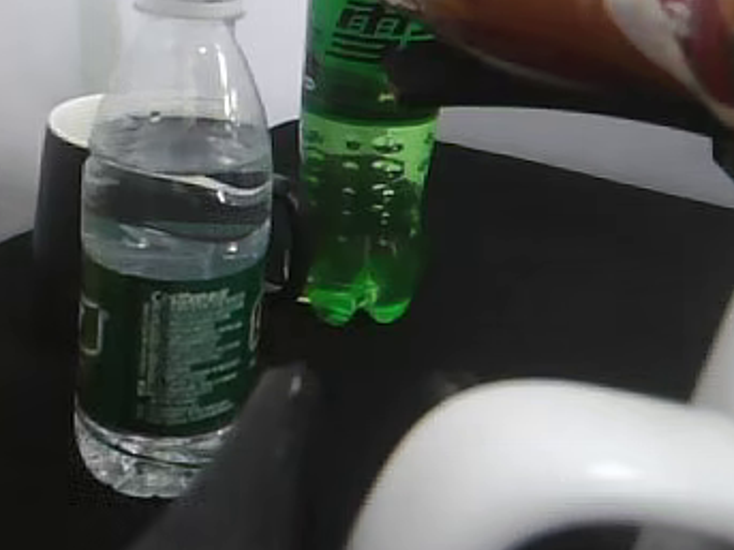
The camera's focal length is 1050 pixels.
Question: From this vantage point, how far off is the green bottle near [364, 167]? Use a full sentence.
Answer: The camera is separated from the green bottle near [364, 167] by 46.3 cm.

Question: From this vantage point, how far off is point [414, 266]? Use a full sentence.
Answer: The camera is separated from point [414, 266] by 49.8 cm.

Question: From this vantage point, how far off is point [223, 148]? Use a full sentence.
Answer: The camera is separated from point [223, 148] by 31.8 cm.

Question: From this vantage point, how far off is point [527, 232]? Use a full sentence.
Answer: The camera is separated from point [527, 232] by 60.0 cm.

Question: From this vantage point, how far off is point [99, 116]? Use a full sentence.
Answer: The camera is separated from point [99, 116] by 32.5 cm.

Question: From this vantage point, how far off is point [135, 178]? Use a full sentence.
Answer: The camera is separated from point [135, 178] by 31.5 cm.

